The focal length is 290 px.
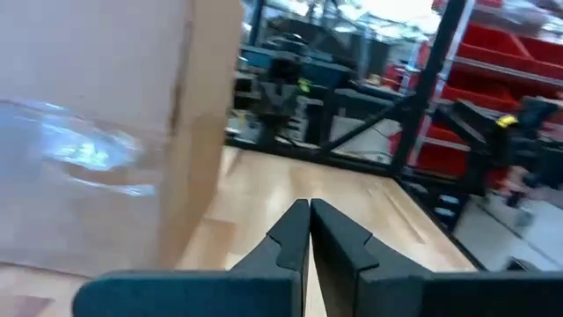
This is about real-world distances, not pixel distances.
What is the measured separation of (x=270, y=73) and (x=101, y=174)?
0.392 meters

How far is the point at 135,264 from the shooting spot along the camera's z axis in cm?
27.1

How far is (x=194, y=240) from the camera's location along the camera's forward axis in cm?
35.0

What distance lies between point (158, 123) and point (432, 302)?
0.754 ft

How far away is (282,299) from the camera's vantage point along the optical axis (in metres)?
0.035

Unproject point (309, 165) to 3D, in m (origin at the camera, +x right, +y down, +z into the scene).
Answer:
(0.063, 0.008, 0.708)

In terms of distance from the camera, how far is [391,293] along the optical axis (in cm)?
4.5

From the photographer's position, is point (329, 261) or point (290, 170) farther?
point (290, 170)

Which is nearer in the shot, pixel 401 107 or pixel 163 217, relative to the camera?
pixel 163 217

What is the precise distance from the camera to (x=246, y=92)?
0.566m

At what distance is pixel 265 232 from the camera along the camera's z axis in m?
0.393

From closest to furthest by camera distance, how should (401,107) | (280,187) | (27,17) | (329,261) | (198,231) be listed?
(329,261)
(27,17)
(198,231)
(280,187)
(401,107)

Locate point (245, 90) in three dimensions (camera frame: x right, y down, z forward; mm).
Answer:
(-76, -142, 566)

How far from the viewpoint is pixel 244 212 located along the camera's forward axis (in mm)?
433

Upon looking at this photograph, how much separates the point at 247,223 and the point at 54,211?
224 mm

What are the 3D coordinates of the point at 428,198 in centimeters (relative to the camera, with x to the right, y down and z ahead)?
(39.4, 9.9, 77.0)

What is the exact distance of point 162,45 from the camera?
0.211 m

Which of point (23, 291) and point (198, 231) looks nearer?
point (23, 291)

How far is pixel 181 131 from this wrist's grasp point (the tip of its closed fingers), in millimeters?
176

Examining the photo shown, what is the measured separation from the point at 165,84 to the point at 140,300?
0.693 feet

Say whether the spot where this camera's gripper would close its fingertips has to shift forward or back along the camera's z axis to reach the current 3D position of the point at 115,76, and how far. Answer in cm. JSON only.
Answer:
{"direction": "forward", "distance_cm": 10.6}

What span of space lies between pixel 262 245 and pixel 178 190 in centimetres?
23.0

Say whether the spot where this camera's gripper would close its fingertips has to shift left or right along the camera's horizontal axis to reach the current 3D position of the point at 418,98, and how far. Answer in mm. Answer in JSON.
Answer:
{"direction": "right", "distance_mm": 333}

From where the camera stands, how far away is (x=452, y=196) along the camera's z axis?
0.758m

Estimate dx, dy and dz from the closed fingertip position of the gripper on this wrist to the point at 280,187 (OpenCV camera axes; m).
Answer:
(-0.017, 0.031, 0.436)

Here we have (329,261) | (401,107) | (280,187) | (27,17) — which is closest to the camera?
(329,261)

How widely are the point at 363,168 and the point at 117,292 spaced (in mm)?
767
